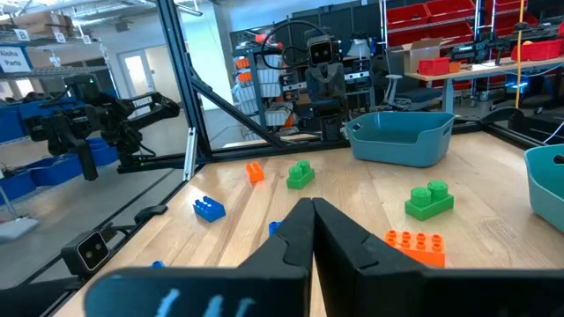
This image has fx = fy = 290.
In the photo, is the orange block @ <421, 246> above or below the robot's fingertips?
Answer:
The orange block @ <421, 246> appears below the robot's fingertips in the photo.
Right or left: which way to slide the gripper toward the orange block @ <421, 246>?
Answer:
Hmm, right.
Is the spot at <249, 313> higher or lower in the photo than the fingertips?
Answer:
The spot at <249, 313> is lower in the photo.
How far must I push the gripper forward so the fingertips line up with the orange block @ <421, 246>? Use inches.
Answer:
6.4 inches ahead.
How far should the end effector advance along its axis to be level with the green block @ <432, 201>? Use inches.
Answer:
Close to 10.1 inches.
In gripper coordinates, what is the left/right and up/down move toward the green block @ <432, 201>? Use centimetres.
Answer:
Move 19.7 centimetres right and 13.8 centimetres down.
